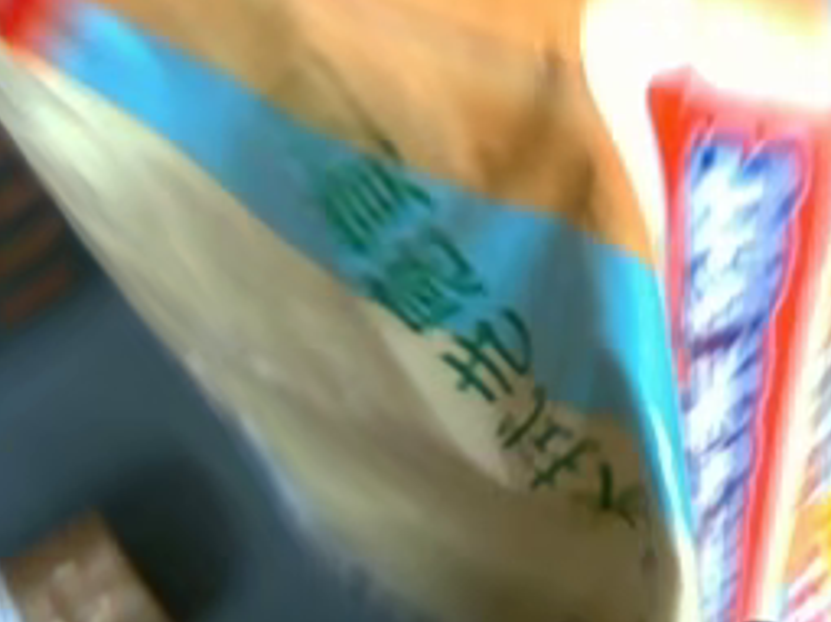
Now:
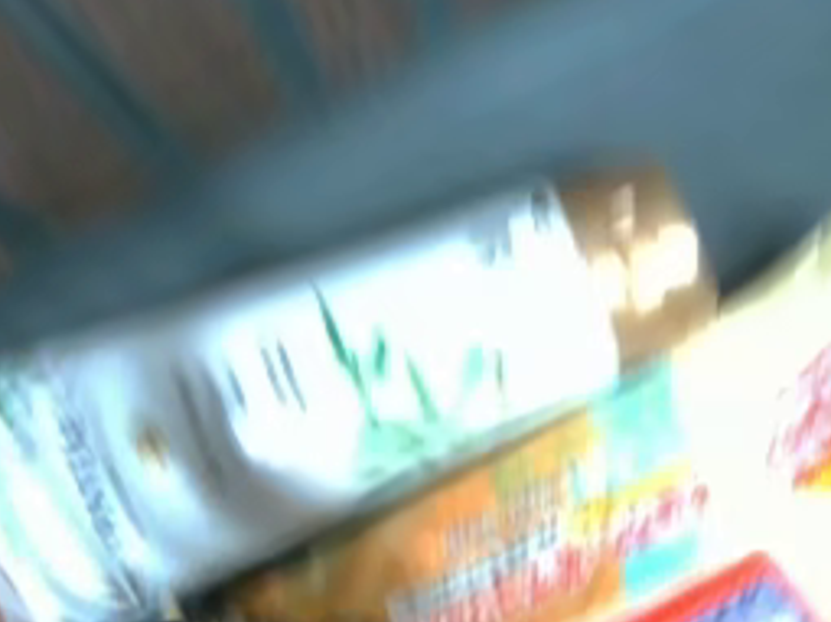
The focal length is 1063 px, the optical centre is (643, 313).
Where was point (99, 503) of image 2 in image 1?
out of view
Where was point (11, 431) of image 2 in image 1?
out of view
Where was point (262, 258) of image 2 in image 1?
out of view
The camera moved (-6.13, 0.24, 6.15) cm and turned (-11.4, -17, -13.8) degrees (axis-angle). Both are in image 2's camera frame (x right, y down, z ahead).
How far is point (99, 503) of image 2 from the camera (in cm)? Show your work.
Same point in image 1: out of view, so can't triangulate
Depth by eye ≈ 23.7 cm
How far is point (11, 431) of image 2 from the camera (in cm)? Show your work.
Same point in image 1: out of view, so can't triangulate
Depth by eye ≈ 23.7 cm
